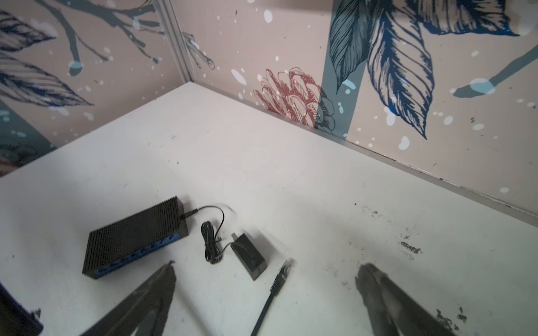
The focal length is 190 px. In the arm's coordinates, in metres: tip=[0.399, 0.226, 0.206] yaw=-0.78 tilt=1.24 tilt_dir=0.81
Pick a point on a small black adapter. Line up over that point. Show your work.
Small black adapter: at (255, 264)
Spot straight below the gripper: (272, 325)
Offset right in the picture ~ -0.021 m
Offset up in the picture ~ 0.057 m
Picture right, in the arm's axes = (cos(yaw), sin(yaw)) = (cos(-0.78), sin(-0.78)) = (0.711, -0.703)
Picture up, in the arm's axes = (-sin(yaw), cos(yaw)) = (0.703, 0.711)
Move = offset right * picture right + offset up * picture up = -0.021 * (0.711, -0.703) + 0.057 * (0.703, 0.711) = (0.025, 0.055) m
Goal = tip + move = (0.399, 0.226) + (0.025, 0.055) = (0.424, 0.281) m
Distance to move = sqrt(0.025**2 + 0.055**2) = 0.060 m
Already lined up (within 0.02 m)? 0.060 >= 0.02, so no
